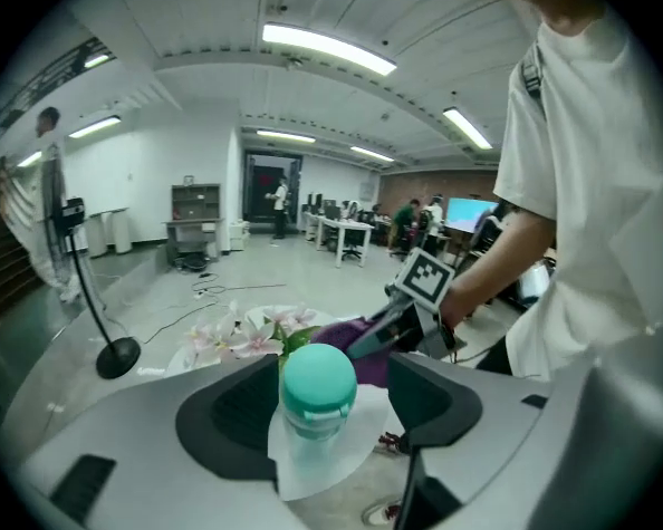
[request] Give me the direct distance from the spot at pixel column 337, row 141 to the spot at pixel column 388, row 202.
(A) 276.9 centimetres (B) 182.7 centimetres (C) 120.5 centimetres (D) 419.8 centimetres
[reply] (A) 276.9 centimetres
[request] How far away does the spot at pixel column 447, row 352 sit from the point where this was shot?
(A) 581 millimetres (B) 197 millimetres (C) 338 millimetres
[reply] (B) 197 millimetres
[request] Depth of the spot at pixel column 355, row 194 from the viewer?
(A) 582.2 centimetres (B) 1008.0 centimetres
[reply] (A) 582.2 centimetres
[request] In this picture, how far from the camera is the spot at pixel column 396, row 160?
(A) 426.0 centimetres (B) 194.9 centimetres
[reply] (A) 426.0 centimetres
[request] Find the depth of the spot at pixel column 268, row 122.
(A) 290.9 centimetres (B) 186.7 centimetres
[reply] (A) 290.9 centimetres
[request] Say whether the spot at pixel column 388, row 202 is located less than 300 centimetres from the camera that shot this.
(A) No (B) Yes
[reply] (A) No
